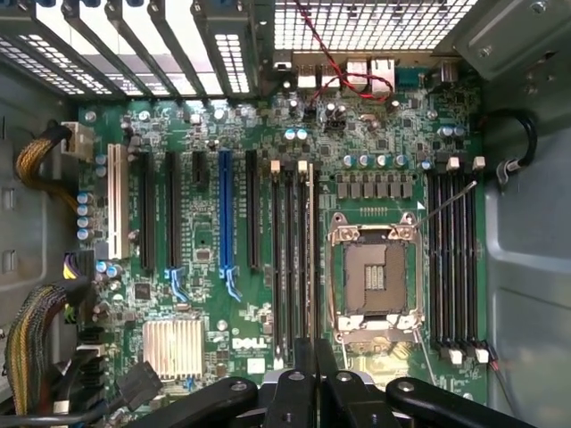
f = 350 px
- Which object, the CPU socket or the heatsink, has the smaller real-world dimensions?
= heatsink
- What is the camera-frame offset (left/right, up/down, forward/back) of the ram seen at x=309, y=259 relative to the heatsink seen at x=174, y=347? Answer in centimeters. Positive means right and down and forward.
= [10.4, -6.6, 0.8]
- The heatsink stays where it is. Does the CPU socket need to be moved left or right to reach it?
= left
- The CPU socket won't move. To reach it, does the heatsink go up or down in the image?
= up
